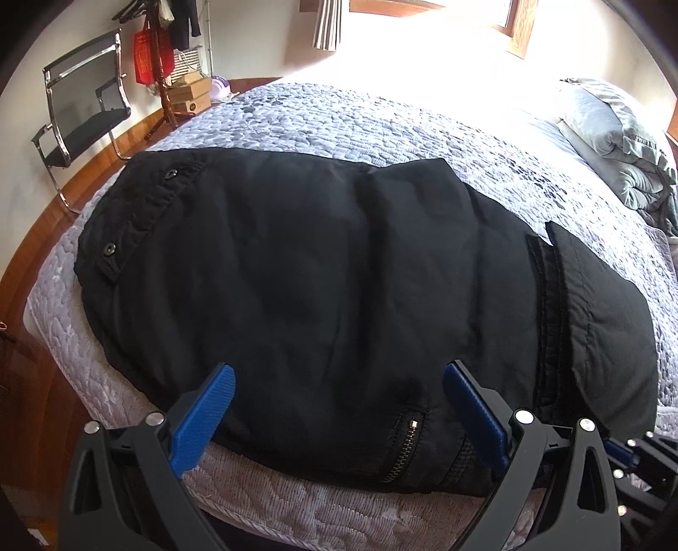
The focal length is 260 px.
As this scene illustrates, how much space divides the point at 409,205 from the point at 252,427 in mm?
174

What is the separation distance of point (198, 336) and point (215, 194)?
0.342 ft

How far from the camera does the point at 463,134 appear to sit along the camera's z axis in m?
0.431

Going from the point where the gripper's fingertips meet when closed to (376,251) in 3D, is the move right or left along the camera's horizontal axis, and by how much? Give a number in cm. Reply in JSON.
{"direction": "right", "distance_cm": 2.3}

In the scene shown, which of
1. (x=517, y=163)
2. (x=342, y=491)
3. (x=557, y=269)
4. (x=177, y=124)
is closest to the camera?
(x=342, y=491)

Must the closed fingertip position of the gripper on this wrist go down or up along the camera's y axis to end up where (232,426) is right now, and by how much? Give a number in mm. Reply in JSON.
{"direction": "down", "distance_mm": 37}

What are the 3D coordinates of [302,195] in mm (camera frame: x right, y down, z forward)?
(-26, -66, 176)

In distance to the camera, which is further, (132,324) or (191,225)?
(191,225)

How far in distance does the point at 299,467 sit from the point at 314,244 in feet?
0.425

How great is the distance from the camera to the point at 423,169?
0.194m

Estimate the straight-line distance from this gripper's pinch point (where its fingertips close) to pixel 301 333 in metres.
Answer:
0.022

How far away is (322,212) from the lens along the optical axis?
171 mm

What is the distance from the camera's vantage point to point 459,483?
10.3 centimetres

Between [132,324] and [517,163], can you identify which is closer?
[132,324]

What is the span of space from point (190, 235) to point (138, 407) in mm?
128

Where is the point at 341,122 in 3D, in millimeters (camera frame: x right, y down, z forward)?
(5, -277, 371)

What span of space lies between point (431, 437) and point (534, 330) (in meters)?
0.103

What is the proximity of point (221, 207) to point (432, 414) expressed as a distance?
0.183 m

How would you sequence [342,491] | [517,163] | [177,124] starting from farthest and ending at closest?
[177,124], [517,163], [342,491]

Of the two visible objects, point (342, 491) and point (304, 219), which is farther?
point (304, 219)

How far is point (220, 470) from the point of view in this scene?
11.7cm

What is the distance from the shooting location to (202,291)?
0.138 m

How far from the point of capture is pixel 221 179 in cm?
17.3

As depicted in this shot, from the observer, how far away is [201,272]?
142 millimetres

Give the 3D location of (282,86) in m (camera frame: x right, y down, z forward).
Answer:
(-0.146, -0.526, 0.515)

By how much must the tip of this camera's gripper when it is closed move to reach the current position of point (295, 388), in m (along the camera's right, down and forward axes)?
(-0.021, 0.015, -0.010)

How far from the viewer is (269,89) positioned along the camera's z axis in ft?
1.624
